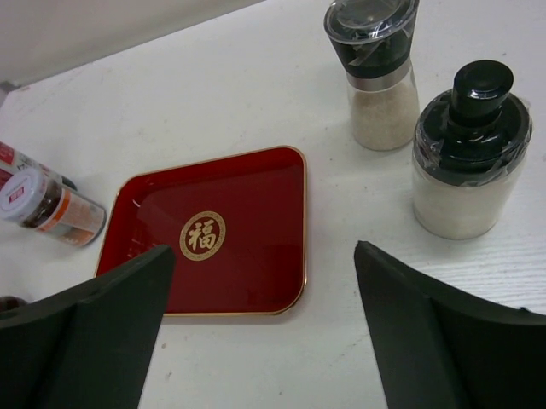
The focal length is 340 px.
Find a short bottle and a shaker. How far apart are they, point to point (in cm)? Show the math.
Short bottle: at (474, 128), depth ≈ 17.2 cm
Shaker: at (370, 31), depth ≈ 21.4 cm
Offset in the image plane ≈ 8.3 cm
Depth offset = 21.4 - 17.2 = 4.2 cm
Straight-line distance = √(offset in the image plane² + depth offset²) = √(8.3² + 4.2²) = 9.3 cm
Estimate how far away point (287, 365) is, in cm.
27.0
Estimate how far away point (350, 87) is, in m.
0.277
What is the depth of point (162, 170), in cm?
39.8
